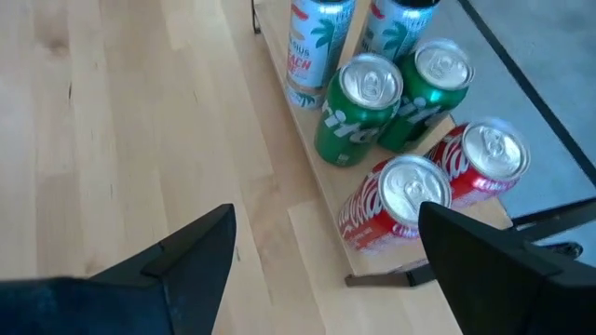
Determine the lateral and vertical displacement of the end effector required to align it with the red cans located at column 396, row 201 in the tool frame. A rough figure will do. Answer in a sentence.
It's 6 cm right and 4 cm down.
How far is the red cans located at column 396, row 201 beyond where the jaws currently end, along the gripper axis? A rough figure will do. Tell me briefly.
Approx. 10 cm.
